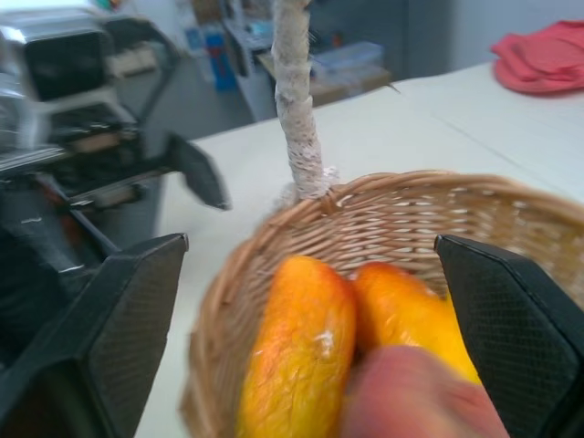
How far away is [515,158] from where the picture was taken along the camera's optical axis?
1.310ft

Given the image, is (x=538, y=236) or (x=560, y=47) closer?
(x=538, y=236)

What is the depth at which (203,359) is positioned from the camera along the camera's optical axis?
0.145m

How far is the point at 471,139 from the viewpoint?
1.476ft

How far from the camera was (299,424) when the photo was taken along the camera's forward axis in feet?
0.444

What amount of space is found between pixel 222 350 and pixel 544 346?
0.130 metres

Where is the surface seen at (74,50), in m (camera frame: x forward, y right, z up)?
(0.174, -0.104, 0.081)

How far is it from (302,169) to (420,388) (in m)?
0.117

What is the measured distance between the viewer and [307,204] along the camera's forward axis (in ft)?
0.671

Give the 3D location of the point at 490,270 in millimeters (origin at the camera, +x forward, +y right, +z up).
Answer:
(77, 44, -12)

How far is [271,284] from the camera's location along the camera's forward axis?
0.194 m

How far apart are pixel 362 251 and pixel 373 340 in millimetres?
75

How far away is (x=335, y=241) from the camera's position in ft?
0.741

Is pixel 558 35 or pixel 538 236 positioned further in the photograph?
pixel 558 35

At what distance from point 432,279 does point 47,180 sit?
24.0 centimetres

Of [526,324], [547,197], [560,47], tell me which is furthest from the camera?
[560,47]

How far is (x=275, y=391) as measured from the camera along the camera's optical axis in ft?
0.462

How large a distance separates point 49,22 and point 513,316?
0.216m

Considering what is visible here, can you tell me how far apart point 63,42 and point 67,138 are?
1.84 inches

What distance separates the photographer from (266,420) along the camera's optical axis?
135mm

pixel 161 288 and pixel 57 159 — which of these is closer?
pixel 161 288

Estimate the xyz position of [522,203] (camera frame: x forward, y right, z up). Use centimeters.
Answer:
(19.1, 12.6, 0.7)

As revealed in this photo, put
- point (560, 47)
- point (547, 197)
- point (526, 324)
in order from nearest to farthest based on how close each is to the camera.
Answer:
point (526, 324) < point (547, 197) < point (560, 47)
